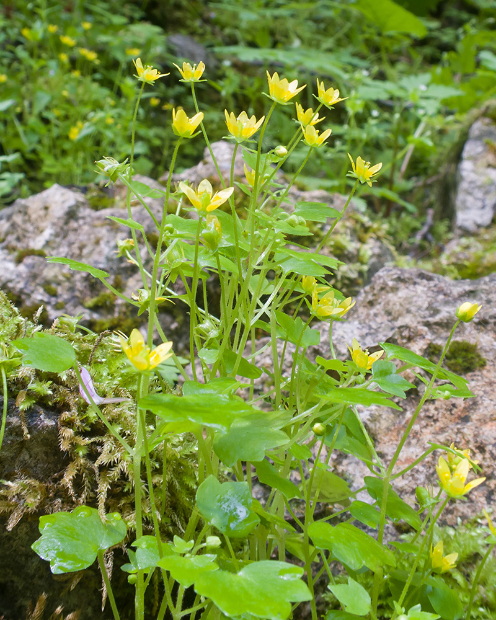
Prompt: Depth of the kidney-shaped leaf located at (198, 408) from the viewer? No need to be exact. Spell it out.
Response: One hundred fifty-six millimetres

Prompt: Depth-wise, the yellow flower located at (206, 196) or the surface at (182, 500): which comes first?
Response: The yellow flower located at (206, 196)

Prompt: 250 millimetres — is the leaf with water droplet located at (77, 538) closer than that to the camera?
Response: Yes

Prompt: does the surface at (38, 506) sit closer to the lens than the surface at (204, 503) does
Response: No

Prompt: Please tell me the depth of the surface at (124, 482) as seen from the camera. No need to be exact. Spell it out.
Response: Two hundred thirty-one millimetres

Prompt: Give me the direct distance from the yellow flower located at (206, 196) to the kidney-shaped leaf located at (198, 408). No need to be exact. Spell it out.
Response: Sixty-four millimetres

